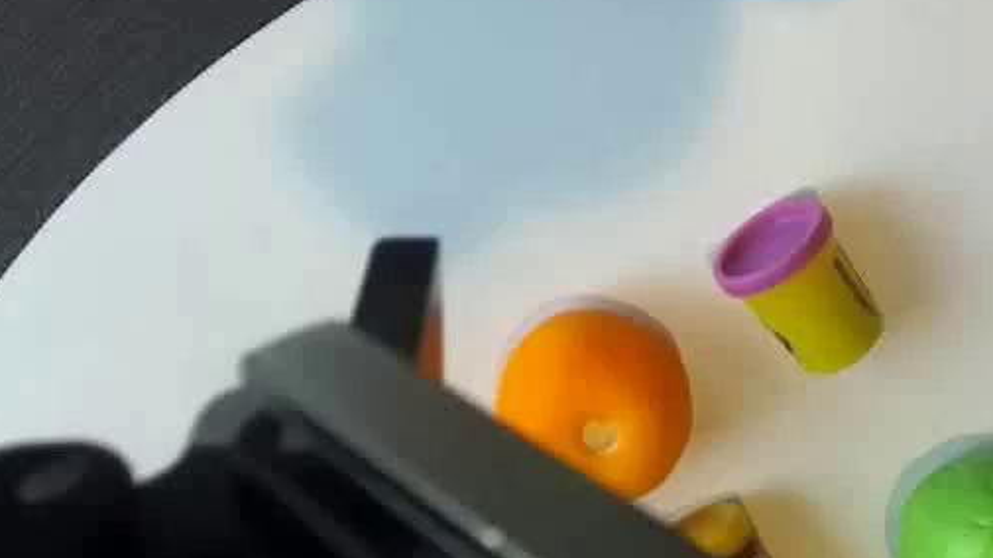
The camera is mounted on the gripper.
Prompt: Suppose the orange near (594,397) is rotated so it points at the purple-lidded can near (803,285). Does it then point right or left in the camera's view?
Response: Right.

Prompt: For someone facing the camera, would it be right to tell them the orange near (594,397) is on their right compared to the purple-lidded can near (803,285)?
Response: Yes.

